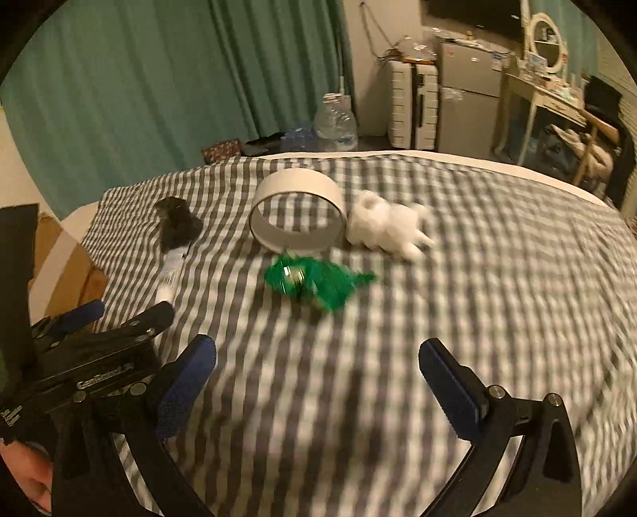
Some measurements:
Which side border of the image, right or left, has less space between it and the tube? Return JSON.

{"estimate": "left"}

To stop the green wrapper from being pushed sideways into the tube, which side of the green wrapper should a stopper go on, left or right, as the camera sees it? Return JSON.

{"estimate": "left"}

